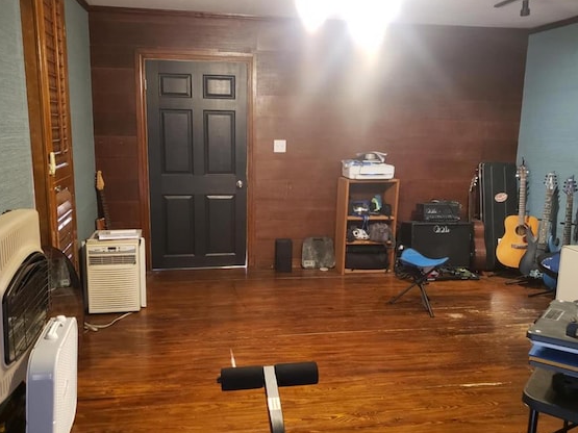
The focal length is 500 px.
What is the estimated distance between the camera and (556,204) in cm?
481

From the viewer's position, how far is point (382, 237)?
4910 mm

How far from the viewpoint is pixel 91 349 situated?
3160 millimetres

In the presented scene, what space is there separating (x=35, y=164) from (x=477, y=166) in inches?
164

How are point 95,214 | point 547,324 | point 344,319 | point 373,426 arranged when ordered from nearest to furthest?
1. point 547,324
2. point 373,426
3. point 344,319
4. point 95,214

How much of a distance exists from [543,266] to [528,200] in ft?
3.95

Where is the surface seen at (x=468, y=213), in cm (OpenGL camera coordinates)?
(189, 3, -536)

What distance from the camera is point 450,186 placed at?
525 cm

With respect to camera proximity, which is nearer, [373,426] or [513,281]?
[373,426]

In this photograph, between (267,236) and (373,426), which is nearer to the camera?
(373,426)

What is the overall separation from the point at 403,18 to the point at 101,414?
3.97 meters

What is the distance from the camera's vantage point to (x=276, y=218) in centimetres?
497

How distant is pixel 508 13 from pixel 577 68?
2.76ft

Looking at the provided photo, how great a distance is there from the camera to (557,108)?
15.7 ft

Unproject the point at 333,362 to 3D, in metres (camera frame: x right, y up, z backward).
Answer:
(0.27, -0.89, -3.06)

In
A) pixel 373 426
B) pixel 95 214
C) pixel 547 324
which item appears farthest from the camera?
pixel 95 214

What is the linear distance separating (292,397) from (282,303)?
1431mm

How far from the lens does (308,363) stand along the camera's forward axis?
1399mm

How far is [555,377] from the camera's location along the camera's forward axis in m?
1.67

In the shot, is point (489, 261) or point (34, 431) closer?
point (34, 431)

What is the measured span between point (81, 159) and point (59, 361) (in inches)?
101

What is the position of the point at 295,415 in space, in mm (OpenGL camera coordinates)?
(31, -990, -2495)

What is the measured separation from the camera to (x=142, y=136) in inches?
180
